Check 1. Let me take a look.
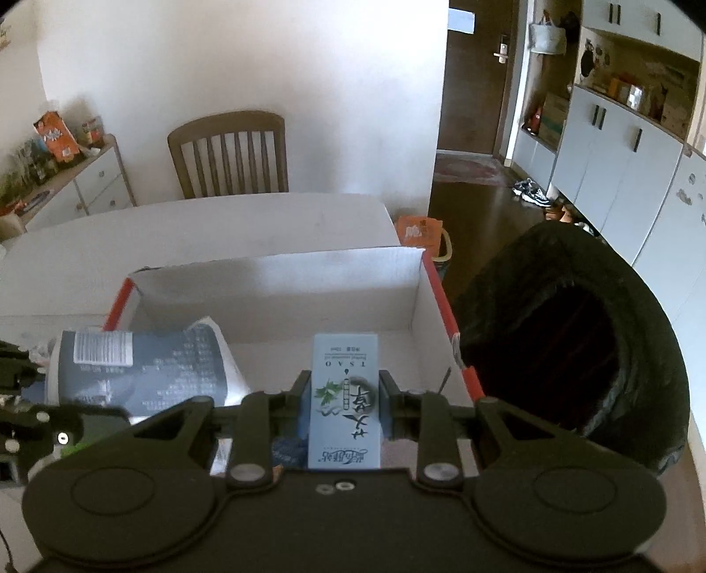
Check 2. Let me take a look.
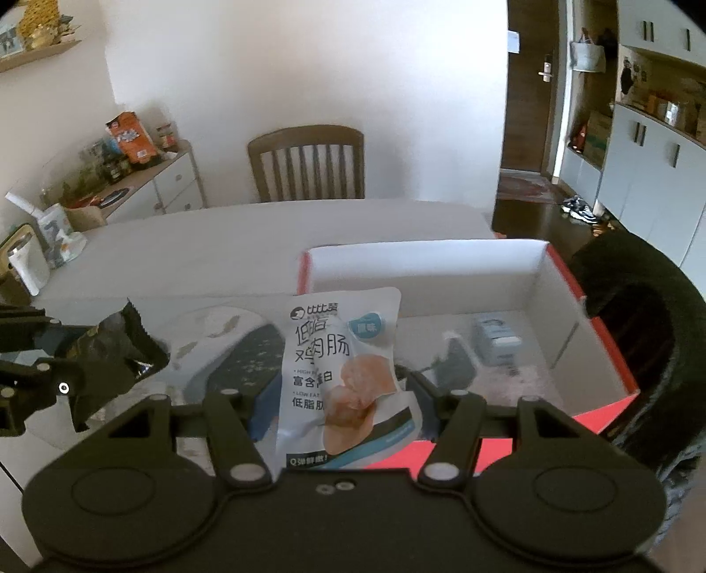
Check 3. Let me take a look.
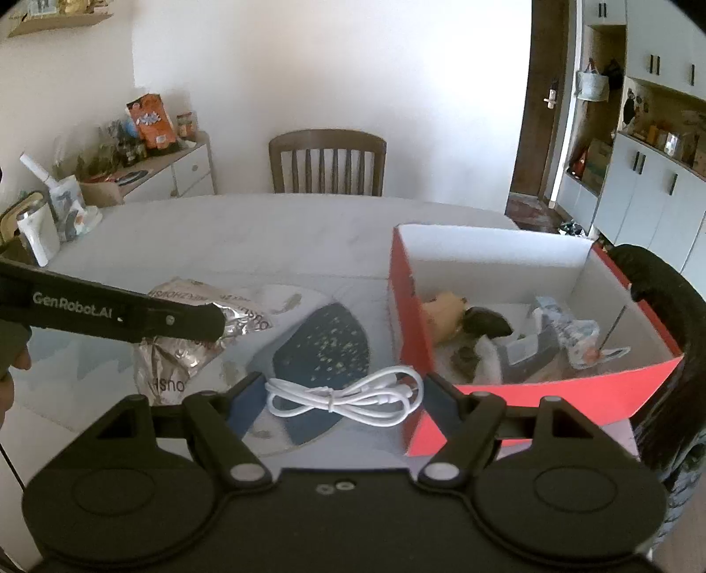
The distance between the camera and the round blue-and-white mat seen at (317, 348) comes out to 0.35 metres.
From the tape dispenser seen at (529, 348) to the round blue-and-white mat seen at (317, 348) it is 0.21 metres.
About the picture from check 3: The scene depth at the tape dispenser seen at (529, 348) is 0.23 metres.
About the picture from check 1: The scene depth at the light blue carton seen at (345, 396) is 0.13 metres.
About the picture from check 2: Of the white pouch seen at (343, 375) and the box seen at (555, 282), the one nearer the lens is the white pouch.
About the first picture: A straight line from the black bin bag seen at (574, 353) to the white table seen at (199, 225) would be 0.66 metres long.
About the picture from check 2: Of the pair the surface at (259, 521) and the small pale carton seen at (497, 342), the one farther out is the small pale carton seen at (497, 342).
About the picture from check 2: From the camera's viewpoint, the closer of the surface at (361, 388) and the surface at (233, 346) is the surface at (361, 388).
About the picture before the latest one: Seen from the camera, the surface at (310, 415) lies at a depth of 0.14 metres.
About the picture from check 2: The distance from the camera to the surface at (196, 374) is 0.36 metres.
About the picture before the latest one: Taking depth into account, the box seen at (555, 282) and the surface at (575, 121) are 2.84 metres apart.
